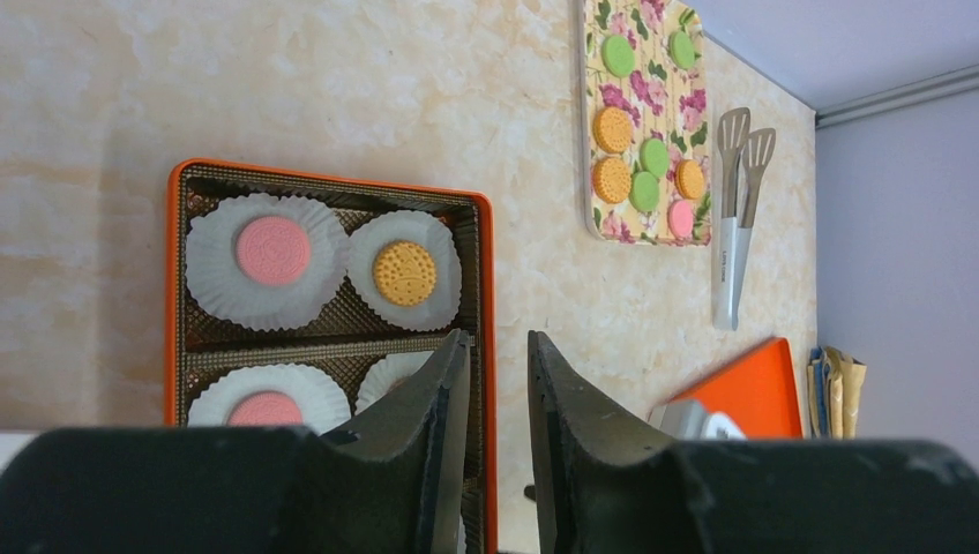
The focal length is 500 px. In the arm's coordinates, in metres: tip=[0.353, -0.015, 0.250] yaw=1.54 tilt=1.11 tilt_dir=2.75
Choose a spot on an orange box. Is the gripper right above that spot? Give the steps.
Orange box: at (176, 289)
Where the gripper would land: (312, 339)
Offset right in the picture ≈ -0.076 m
Offset up in the picture ≈ 0.025 m
Picture right, in the arm's axes = (cos(yaw), sin(yaw)) = (cos(1.54), sin(1.54)) = (0.031, 1.000)
Picture up, in the arm's axes = (-sin(yaw), cos(yaw)) = (-1.000, 0.031)
Move = offset right × picture right + offset up × picture up = -0.076 × (0.031, 1.000) + 0.025 × (-1.000, 0.031) = (-0.027, -0.075) m
Goal = tip + move = (0.353, -0.015) + (-0.027, -0.075) = (0.326, -0.090) m
Distance to move = √((-0.027)² + (-0.075)²) = 0.080 m
Lined up (within 0.02 m)? 0.080 ≥ 0.02, so no
